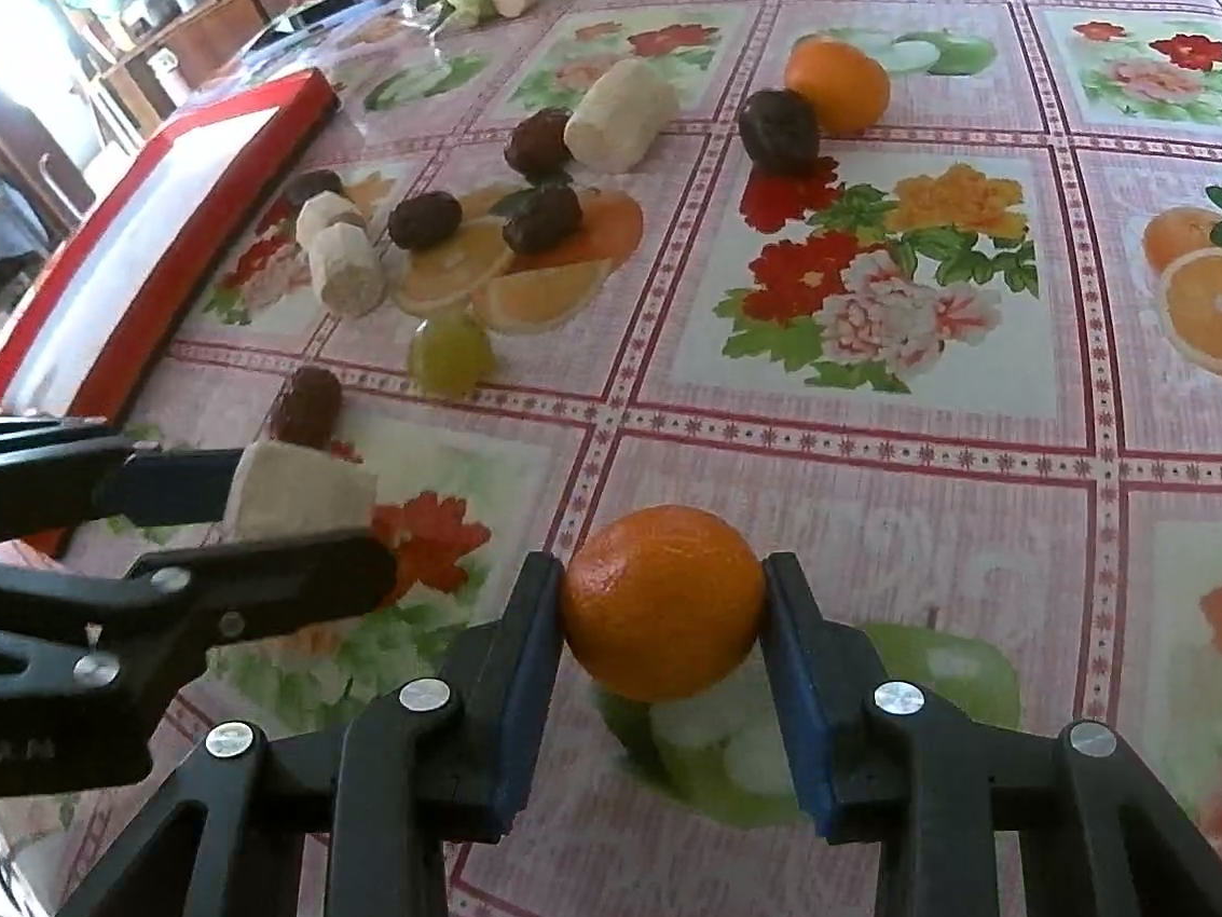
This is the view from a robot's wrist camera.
Compared with the orange at <668, 588>, the green grape at <452, 359> is, in distance from the camera, farther.
If the robot picked up the dark round fruit at <776, 121>, it would carry it to the green grape at <452, 359> by moving it to the left in the frame.
Given the location of the orange at <668, 588>, the move that brings the dark round fruit at <776, 121> there in camera terms is 3.5 cm left, 11.4 cm down and 8.8 cm back.
The answer for where the green grape at <452, 359> is vertically in the image relative to the orange at <668, 588> is up.
